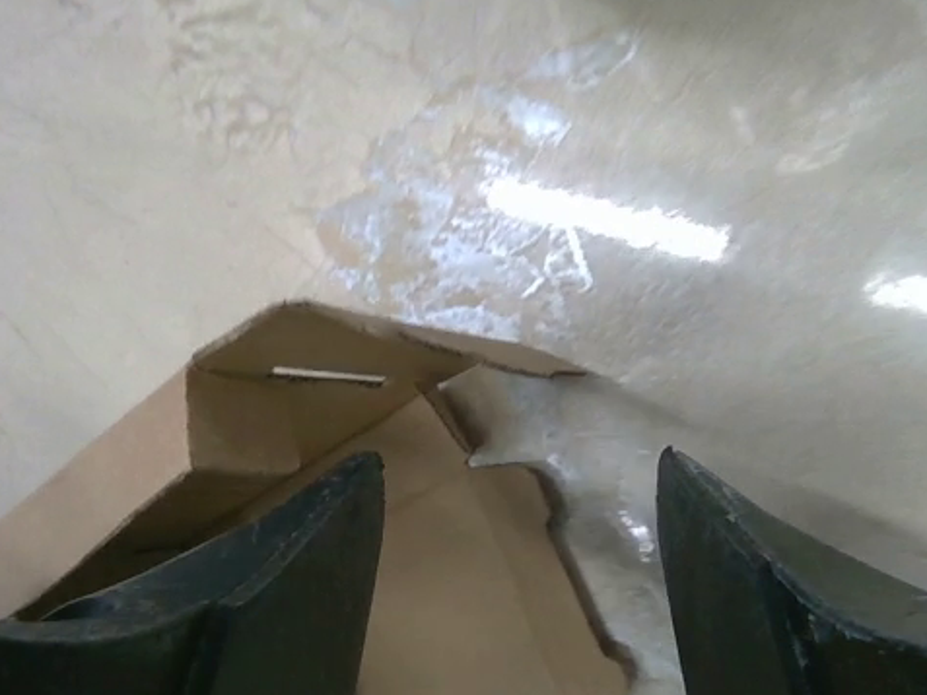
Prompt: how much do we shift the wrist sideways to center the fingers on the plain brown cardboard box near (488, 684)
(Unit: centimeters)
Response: 0.8 cm to the left to line up with the plain brown cardboard box.

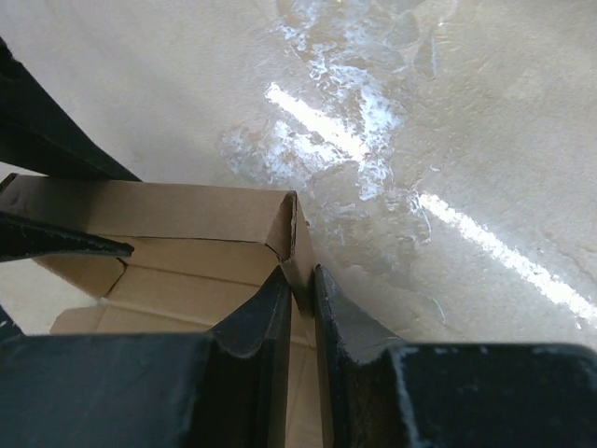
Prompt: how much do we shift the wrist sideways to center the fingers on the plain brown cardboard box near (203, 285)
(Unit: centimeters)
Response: 5.6 cm to the left to line up with the plain brown cardboard box.

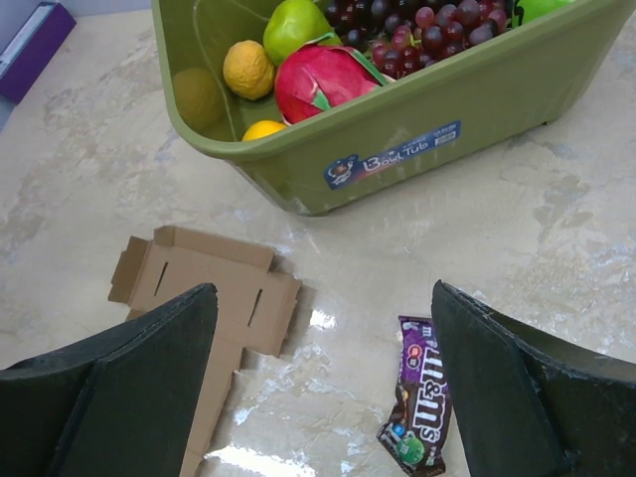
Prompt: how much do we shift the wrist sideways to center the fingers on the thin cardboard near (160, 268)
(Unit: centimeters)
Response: 18.7 cm to the left to line up with the thin cardboard.

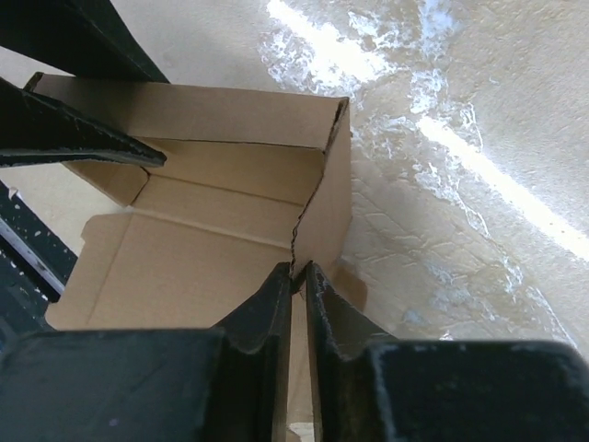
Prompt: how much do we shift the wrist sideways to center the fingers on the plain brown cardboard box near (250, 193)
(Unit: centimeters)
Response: 2.7 cm to the left to line up with the plain brown cardboard box.

